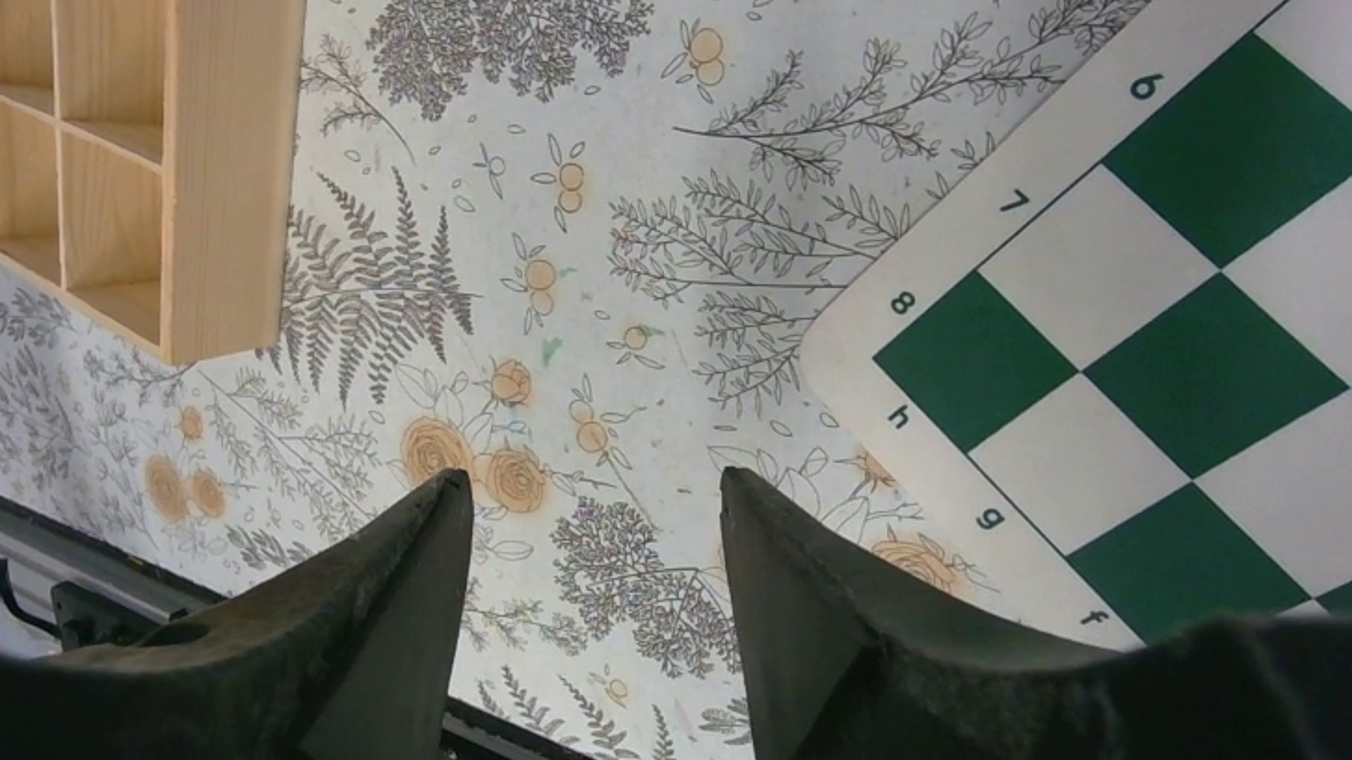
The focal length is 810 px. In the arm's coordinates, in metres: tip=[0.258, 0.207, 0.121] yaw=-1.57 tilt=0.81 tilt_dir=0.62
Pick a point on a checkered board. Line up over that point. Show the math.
Checkered board: at (1092, 359)
Going straight down, the gripper lands at: (798, 368)
Offset right in the picture ~ 0.077 m
Offset up in the picture ~ 0.011 m
Picture right, in the arm's axes = (cos(yaw), sin(yaw)) = (cos(-1.57), sin(-1.57)) = (0.001, -1.000)
Picture up, in the arm's axes = (-sin(yaw), cos(yaw)) = (1.000, 0.001)
Move = offset right * picture right + offset up * picture up = 0.077 * (0.001, -1.000) + 0.011 * (1.000, 0.001) = (0.011, -0.077) m
New position = tip + move = (0.258, 0.207) + (0.011, -0.077) = (0.269, 0.130) m
Length of the move = sqrt(0.011**2 + (-0.077)**2) = 0.078 m
Already lined up (within 0.02 m)? 0.078 >= 0.02, so no
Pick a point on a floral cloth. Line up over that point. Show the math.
Floral cloth: at (638, 123)
Going straight down, the gripper lands at: (798, 368)
Offset right in the picture ~ -0.055 m
Offset up in the picture ~ 0.074 m
Picture right, in the arm's axes = (cos(yaw), sin(yaw)) = (cos(-1.57), sin(-1.57)) = (0.001, -1.000)
Picture up, in the arm's axes = (-sin(yaw), cos(yaw)) = (1.000, 0.001)
Move = offset right * picture right + offset up * picture up = -0.055 * (0.001, -1.000) + 0.074 * (1.000, 0.001) = (0.074, 0.055) m
New position = tip + move = (0.258, 0.207) + (0.074, 0.055) = (0.332, 0.262) m
Length of the move = sqrt(0.074**2 + 0.055**2) = 0.092 m
Already lined up (within 0.02 m)? 0.092 >= 0.02, so no
